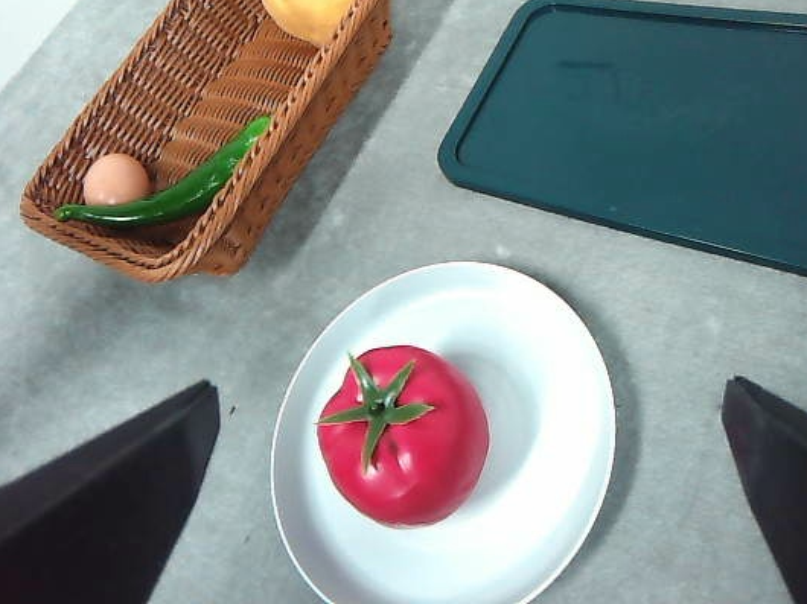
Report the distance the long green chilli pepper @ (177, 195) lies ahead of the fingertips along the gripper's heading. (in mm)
334 mm

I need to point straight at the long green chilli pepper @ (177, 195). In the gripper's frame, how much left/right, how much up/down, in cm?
left 20 cm, down 7 cm

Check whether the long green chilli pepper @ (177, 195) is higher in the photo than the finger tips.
yes

